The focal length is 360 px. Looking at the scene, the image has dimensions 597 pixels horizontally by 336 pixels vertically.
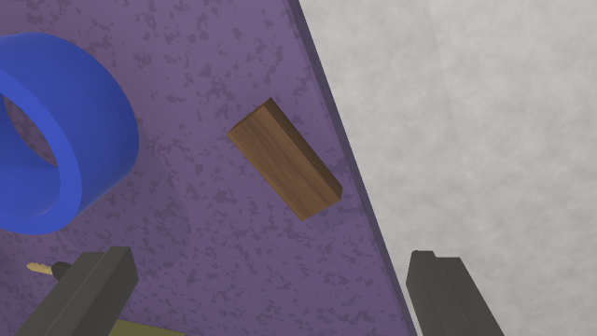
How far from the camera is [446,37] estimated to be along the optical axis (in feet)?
2.569

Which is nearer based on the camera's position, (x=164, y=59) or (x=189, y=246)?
(x=164, y=59)

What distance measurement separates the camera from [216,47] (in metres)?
0.176

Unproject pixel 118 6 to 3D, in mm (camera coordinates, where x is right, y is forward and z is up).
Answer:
(-88, 175, 80)

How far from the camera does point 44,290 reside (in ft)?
0.980

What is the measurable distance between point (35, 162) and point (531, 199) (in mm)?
1041

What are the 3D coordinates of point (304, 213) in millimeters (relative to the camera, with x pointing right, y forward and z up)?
(3, 196, -25)

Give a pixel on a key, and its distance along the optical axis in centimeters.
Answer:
(53,270), 27.8 centimeters

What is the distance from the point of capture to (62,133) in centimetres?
15.7

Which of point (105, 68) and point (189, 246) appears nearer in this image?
point (105, 68)

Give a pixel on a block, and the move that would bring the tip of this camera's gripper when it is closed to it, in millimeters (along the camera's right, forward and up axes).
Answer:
(285,161), offset (3, 60, 37)

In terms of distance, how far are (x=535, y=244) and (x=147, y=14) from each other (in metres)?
1.122

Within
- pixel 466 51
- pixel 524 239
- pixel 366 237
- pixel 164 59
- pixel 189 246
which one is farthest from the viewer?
pixel 524 239

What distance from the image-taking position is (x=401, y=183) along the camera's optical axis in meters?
0.968

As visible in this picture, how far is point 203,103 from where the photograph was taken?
0.191 meters

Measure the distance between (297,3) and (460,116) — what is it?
30.81 inches

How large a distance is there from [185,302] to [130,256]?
0.567 ft

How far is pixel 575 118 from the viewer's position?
2.663 feet

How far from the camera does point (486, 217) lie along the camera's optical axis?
3.182 ft
